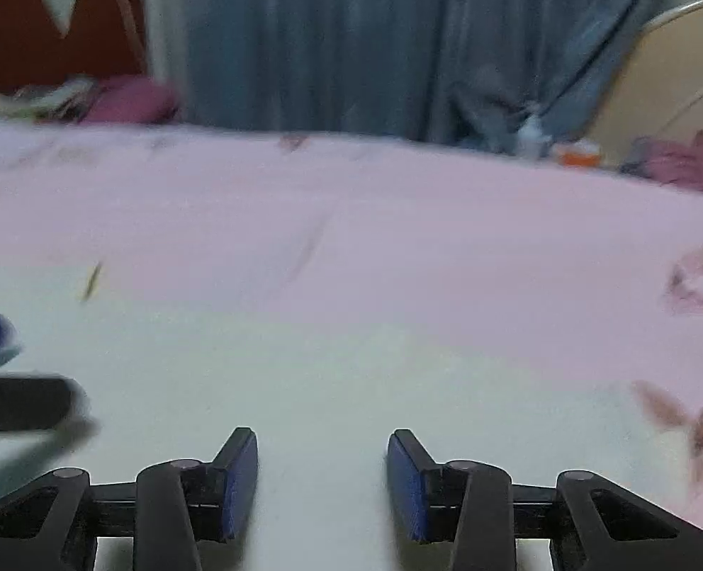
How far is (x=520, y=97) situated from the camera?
4.243 feet

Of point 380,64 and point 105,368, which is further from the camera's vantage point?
point 380,64

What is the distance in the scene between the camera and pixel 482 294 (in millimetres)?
257

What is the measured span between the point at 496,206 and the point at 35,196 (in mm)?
320

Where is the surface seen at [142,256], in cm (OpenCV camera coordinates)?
(-11.4, -1.7, 27.2)

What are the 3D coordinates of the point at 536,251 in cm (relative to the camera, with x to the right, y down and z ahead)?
(10.6, -2.0, 29.1)

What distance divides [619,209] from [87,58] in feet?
5.556

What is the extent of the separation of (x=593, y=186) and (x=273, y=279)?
25.0 centimetres

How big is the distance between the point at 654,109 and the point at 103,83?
1623 mm

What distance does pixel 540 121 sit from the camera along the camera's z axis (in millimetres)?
1261

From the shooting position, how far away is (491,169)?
371mm

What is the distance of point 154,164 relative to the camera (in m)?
0.364

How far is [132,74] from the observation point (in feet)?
4.876

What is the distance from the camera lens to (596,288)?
26.6 centimetres

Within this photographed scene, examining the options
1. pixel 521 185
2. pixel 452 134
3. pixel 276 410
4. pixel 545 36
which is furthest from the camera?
pixel 452 134

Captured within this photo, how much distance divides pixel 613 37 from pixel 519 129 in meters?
0.364

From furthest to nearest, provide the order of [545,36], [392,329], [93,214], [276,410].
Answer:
[545,36] > [93,214] > [392,329] > [276,410]

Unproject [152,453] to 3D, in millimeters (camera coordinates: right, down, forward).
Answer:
(-72, 60, 174)

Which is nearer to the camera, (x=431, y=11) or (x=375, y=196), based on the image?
(x=375, y=196)

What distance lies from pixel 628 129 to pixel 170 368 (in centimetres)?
141.0

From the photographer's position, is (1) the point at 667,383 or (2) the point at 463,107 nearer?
(1) the point at 667,383

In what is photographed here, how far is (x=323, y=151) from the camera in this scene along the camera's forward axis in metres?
0.386

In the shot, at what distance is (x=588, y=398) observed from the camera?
204 mm
